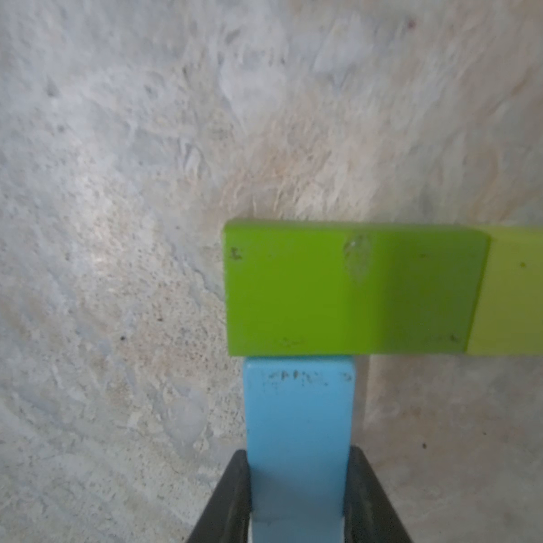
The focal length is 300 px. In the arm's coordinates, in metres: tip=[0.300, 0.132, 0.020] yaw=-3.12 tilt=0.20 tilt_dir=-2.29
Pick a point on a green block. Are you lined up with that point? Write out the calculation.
Green block: at (353, 289)
Spot straight below the gripper: (296, 461)
Gap right in the picture: about 0.012 m
Gap up in the picture: about 0.055 m
Picture right, in the arm's axes = (cos(yaw), sin(yaw)) = (cos(-3.12), sin(-3.12)) = (-1.000, -0.022)
Picture up, in the arm's axes = (-sin(yaw), cos(yaw)) = (0.022, -1.000)
Move = gap right * picture right + gap up * picture up = 0.012 * (-1.000, -0.022) + 0.055 * (0.022, -1.000) = (-0.011, -0.055) m
Goal = tip + move = (0.300, 0.132) + (-0.011, -0.055) = (0.289, 0.077) m
Length of the move = sqrt((-0.011)^2 + (-0.055)^2) = 0.056 m
Lined up (within 0.02 m)? 0.056 >= 0.02, so no
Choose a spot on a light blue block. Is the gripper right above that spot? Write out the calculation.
Light blue block: at (299, 408)
Spot straight below the gripper: (296, 461)
Gap right in the picture: about 0.000 m
Gap up in the picture: about 0.025 m
Picture right, in the arm's axes = (cos(yaw), sin(yaw)) = (cos(-3.12), sin(-3.12)) = (-1.000, -0.022)
Picture up, in the arm's axes = (-sin(yaw), cos(yaw)) = (0.022, -1.000)
Move = gap right * picture right + gap up * picture up = 0.000 * (-1.000, -0.022) + 0.025 * (0.022, -1.000) = (0.001, -0.025) m
Goal = tip + move = (0.300, 0.132) + (0.001, -0.025) = (0.301, 0.107) m
Length of the move = sqrt(0.001^2 + (-0.025)^2) = 0.025 m
Lined up (within 0.02 m)? 0.025 >= 0.02, so no
